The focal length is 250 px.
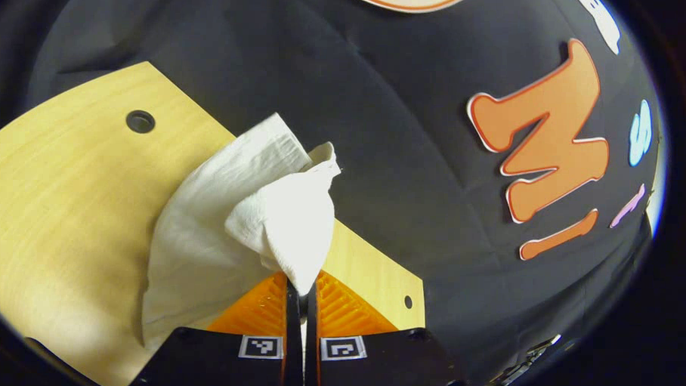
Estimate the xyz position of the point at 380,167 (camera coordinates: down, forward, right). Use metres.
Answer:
(-0.055, 0.464, 0.073)

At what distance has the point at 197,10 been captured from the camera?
0.832ft

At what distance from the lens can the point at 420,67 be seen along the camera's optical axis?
29.3 cm

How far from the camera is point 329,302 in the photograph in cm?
10.5

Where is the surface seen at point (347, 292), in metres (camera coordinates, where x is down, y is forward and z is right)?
(0.058, 0.114, 0.004)

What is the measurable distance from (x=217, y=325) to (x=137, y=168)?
0.349 m

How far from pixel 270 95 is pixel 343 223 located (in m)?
0.426

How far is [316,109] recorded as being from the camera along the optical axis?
39.6 cm

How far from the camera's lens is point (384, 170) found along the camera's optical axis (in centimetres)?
46.8

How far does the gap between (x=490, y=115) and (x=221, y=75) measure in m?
0.489

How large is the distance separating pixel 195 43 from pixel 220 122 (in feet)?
0.698

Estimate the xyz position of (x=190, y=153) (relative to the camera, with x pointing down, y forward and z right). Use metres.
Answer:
(-0.078, 0.377, -0.280)

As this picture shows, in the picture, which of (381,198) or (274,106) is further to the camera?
(381,198)

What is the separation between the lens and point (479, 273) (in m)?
0.751

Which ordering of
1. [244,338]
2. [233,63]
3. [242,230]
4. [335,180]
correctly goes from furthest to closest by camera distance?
1. [335,180]
2. [233,63]
3. [242,230]
4. [244,338]

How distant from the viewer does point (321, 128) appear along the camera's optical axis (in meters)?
0.427

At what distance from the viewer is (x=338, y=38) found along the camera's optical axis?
0.941 feet

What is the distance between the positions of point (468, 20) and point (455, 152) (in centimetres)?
24.8

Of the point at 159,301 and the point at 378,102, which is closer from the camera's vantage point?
the point at 159,301

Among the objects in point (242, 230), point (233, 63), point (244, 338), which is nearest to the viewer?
point (244, 338)

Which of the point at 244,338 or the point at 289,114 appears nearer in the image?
the point at 244,338

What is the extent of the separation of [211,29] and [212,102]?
0.184 meters

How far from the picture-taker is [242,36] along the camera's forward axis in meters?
0.304
